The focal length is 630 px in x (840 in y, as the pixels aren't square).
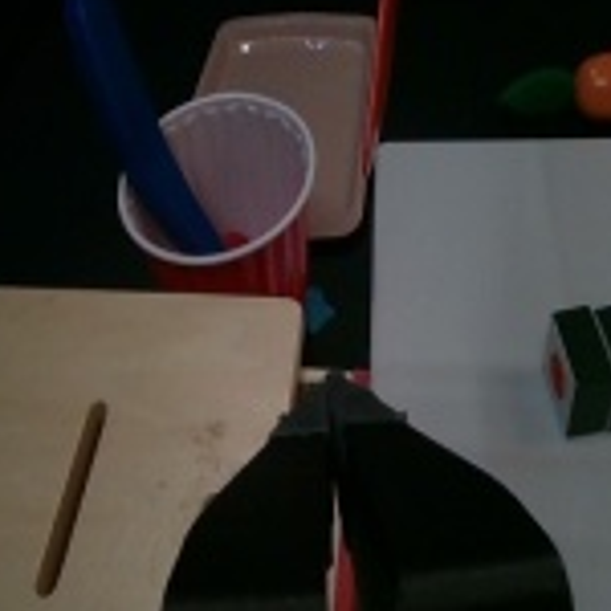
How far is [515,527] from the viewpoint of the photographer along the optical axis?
8.1 centimetres

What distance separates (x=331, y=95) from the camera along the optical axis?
0.54m

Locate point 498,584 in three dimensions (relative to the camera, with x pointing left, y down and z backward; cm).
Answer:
(-2.3, 2.4, -7.3)

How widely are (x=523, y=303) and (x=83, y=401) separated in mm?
268

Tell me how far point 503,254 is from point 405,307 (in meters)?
0.07

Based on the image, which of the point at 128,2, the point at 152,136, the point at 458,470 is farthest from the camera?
the point at 128,2

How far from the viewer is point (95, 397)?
0.792ft

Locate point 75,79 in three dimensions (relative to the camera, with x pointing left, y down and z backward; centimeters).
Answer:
(22.4, -16.6, -61.4)

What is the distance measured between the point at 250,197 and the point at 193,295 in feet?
0.38

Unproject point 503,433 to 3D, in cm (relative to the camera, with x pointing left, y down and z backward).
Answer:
(-10.8, 5.3, -34.1)

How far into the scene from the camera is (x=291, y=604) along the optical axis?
7.2cm

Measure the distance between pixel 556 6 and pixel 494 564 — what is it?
59.4cm

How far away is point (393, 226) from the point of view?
44.2 cm

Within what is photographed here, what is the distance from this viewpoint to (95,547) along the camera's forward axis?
8.15 inches

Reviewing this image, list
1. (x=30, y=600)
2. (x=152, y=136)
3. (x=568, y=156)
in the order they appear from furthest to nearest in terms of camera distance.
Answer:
(x=568, y=156)
(x=152, y=136)
(x=30, y=600)

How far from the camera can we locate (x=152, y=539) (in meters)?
0.21

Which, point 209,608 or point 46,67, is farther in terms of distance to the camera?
point 46,67

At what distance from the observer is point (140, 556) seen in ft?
0.67

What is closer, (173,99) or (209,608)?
(209,608)

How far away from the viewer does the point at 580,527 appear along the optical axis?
30.6 cm

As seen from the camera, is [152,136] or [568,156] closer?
[152,136]

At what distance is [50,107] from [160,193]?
1.088 ft

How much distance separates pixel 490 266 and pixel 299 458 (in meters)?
0.33
